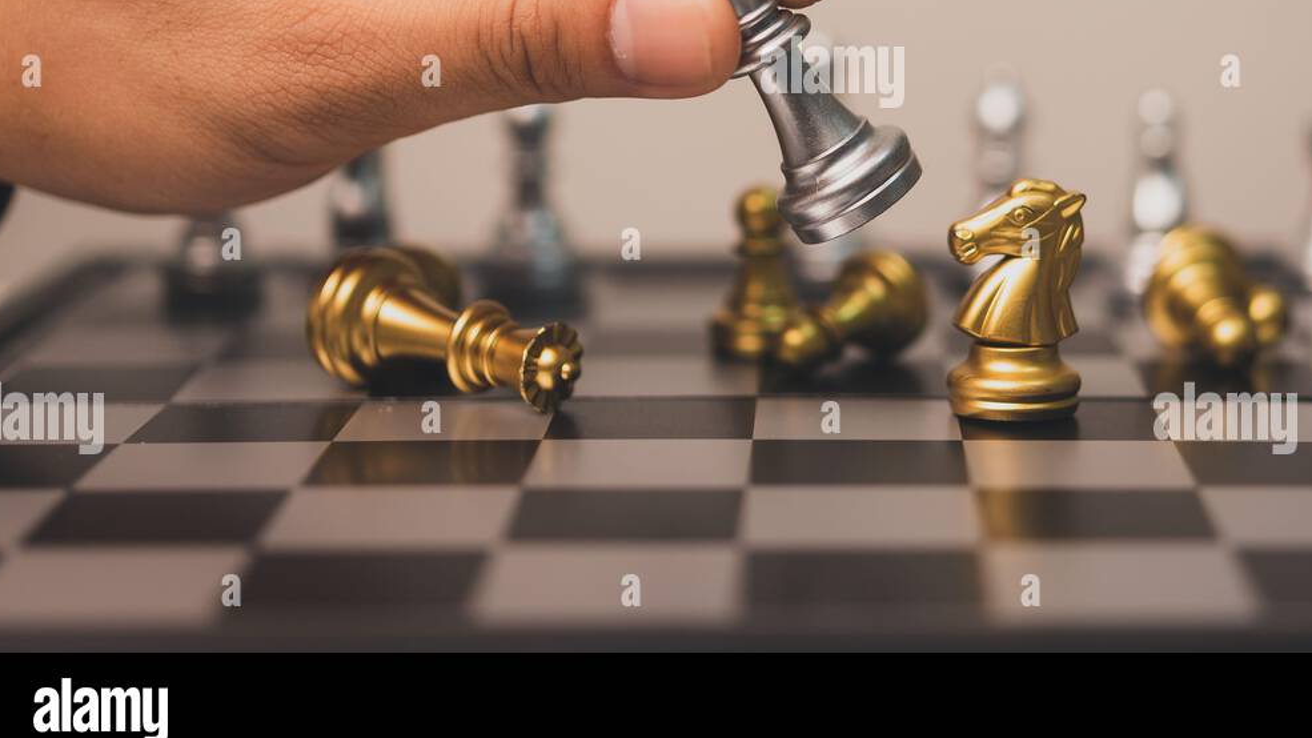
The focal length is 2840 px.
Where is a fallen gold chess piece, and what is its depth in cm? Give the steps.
Pixel: (433, 328)
Edges: (315, 293), (578, 373)
Size in the image = √((578 - 315)² + (373 - 293)²) = 275 px
True size ≈ 3.9 cm
Depth = focal length × true size / size in the image = 2840 × 3.9 / 275 = 40.3 cm
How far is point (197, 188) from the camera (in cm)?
41.3
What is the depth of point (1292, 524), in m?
0.349
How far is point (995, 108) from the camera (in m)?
0.505
